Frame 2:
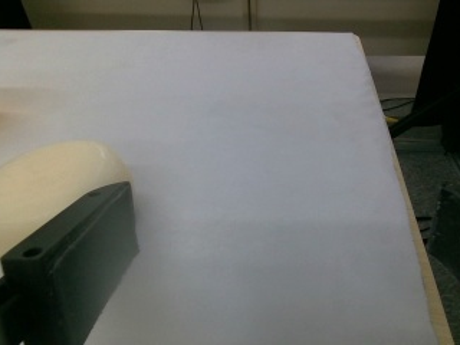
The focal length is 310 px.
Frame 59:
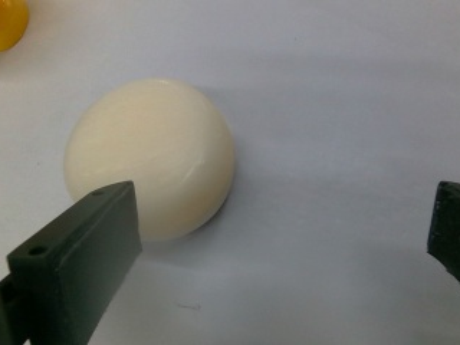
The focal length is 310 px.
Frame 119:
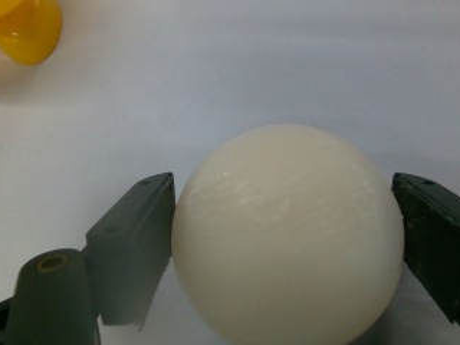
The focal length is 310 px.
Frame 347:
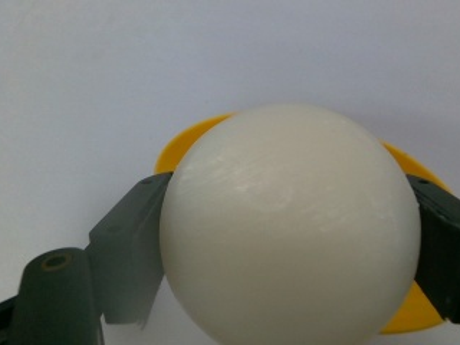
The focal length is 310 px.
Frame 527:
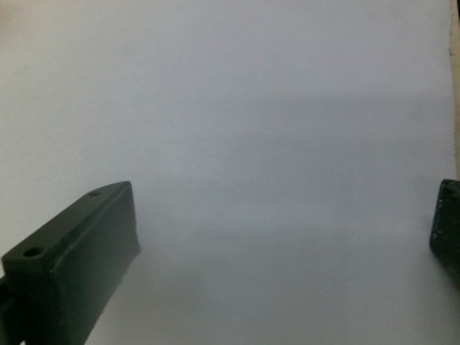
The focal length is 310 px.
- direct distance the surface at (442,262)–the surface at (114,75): 0.175 metres.
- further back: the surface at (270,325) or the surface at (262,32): The surface at (262,32).
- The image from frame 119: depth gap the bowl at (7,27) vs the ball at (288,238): 0.091 metres.
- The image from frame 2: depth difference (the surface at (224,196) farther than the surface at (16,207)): 0.043 metres.
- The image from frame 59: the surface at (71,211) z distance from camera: 0.077 metres.
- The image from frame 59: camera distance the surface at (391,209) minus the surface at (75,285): 0.065 metres.
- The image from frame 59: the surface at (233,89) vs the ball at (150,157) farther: The surface at (233,89).
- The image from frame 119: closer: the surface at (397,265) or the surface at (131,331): The surface at (397,265).
